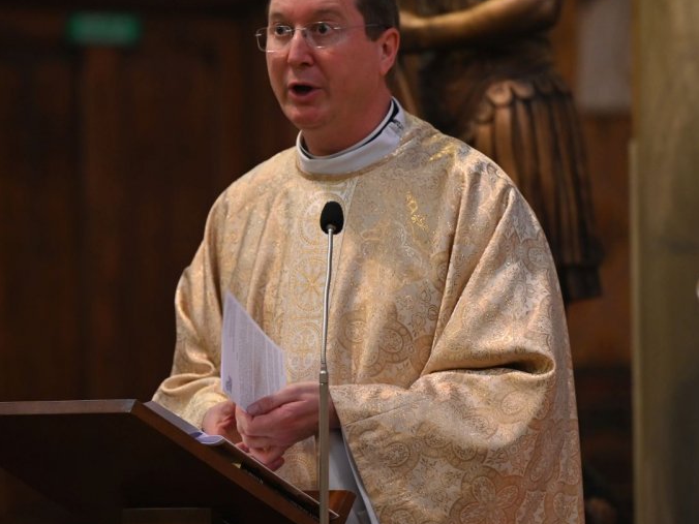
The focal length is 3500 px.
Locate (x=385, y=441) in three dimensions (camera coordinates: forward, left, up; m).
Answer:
(5.81, -0.06, -0.30)

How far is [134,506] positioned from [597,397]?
9.80 meters

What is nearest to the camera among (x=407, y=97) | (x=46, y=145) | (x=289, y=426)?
(x=289, y=426)

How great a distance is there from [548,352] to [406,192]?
598 mm

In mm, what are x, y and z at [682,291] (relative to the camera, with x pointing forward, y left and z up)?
(8970, -852, -77)

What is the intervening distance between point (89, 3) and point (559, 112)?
6.73 meters

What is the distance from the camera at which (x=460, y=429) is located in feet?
19.1

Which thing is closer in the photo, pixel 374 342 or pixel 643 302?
pixel 374 342

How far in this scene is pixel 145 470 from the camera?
5.15 meters

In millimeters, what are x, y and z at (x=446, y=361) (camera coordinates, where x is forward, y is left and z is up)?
(6004, -166, -170)

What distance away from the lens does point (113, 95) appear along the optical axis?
49.9 ft

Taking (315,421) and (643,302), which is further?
(643,302)

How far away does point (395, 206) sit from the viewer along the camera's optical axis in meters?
6.38

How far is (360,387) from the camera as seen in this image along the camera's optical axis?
5889mm

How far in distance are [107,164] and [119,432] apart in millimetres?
10222

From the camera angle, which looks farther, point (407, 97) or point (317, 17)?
point (407, 97)

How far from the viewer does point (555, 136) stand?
8415 mm

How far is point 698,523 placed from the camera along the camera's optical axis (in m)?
8.82

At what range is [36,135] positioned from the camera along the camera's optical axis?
49.4ft

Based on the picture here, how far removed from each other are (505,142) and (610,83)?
7.10m

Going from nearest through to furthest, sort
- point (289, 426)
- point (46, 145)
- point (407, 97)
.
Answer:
point (289, 426) < point (407, 97) < point (46, 145)

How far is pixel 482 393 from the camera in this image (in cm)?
588

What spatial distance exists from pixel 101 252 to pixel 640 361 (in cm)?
602
